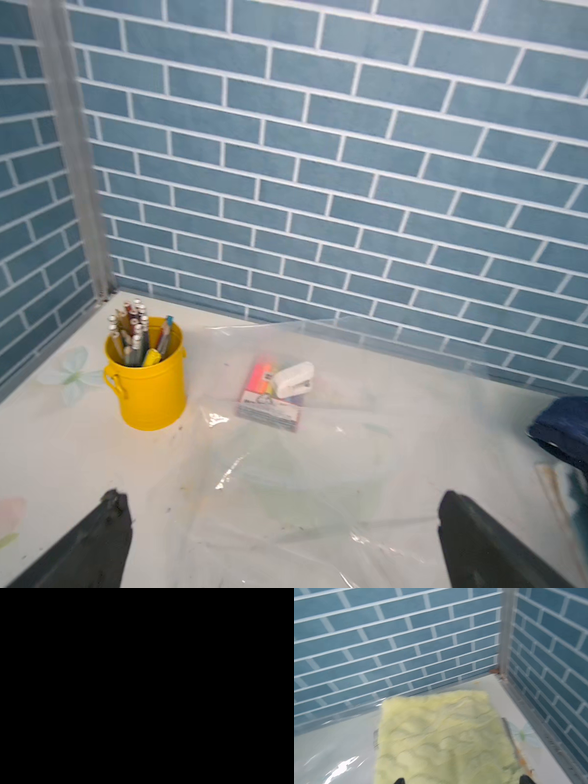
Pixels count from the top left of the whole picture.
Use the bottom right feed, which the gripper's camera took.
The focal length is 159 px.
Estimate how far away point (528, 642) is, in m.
0.478
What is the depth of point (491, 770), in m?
0.237
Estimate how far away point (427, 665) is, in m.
0.548
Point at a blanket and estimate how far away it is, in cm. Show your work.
Location: (445, 741)
Edges: (376, 759), (516, 759)
Apparent size = 516 - 376 = 140 px
Physical size ~ 23.0 cm
Distance from the camera = focal length * physical size / apparent size = 159 * 23.0 / 140 = 26.1 cm
